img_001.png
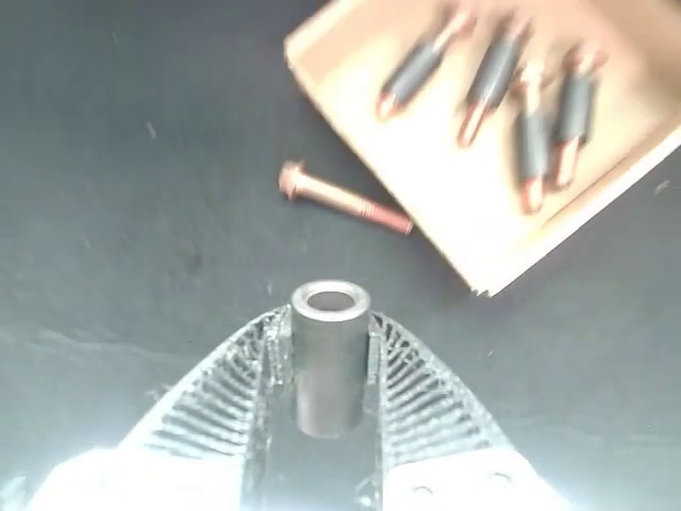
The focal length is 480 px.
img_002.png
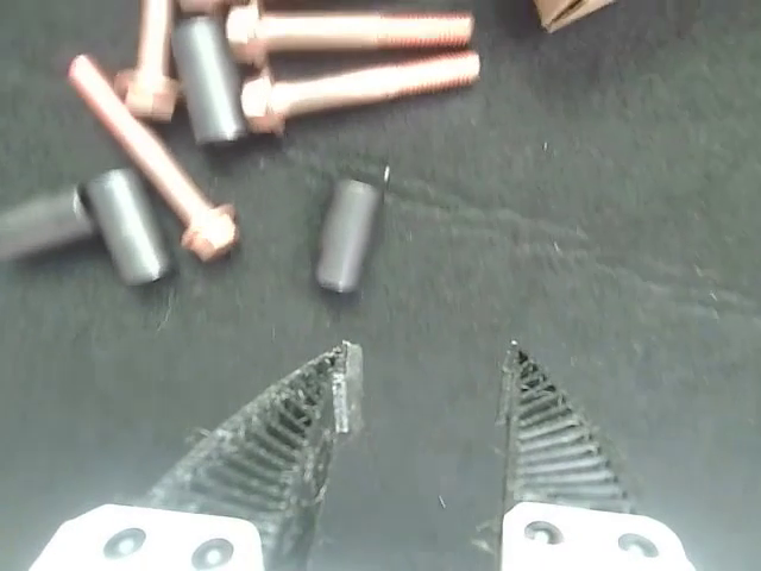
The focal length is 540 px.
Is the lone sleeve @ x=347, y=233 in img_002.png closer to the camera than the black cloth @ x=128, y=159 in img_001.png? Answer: yep
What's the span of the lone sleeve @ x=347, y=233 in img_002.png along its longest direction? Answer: 4.1 centimetres
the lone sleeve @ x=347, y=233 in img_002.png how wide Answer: 1.8 centimetres
